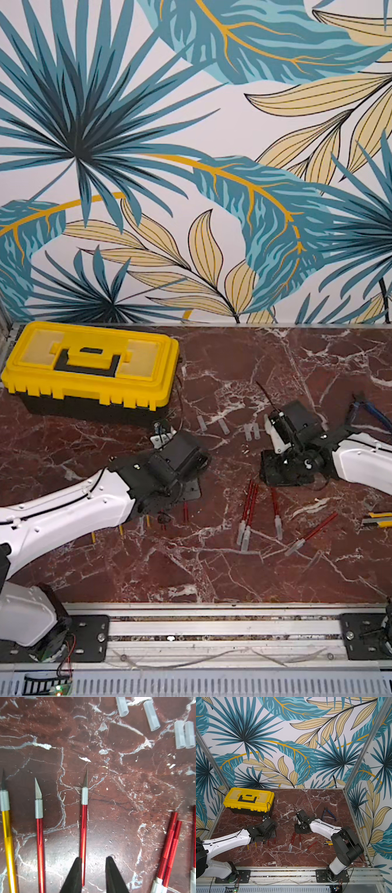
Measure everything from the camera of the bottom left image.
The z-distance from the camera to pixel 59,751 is 6.1 in.
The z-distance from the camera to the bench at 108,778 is 6.9 in.
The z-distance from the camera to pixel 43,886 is 5.8 in.
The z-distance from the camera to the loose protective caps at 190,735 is 8.2 in.
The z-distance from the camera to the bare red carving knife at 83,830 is 6.5 in.
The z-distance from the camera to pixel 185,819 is 8.6 in.
